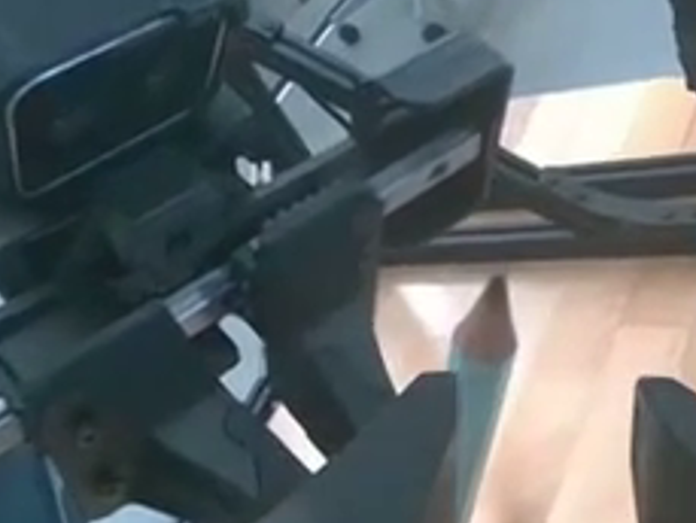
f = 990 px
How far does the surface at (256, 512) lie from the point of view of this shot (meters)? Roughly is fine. Roughly 0.18 meters.
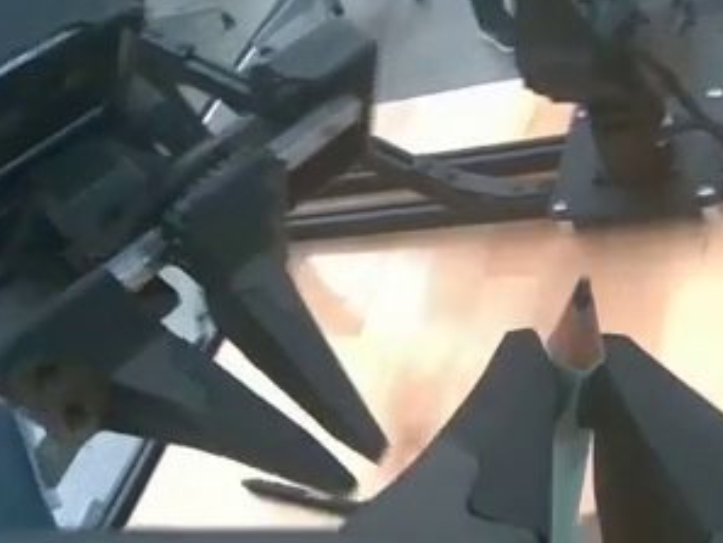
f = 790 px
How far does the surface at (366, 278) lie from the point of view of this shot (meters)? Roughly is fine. Roughly 0.66 meters.
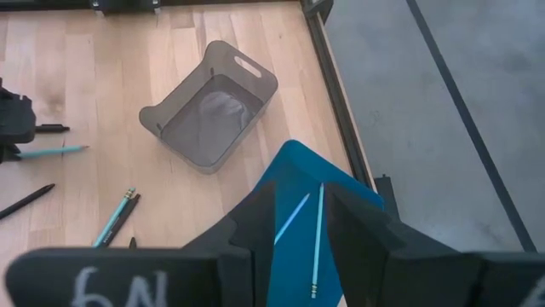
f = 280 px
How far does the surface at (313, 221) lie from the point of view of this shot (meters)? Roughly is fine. Roughly 0.47 meters.
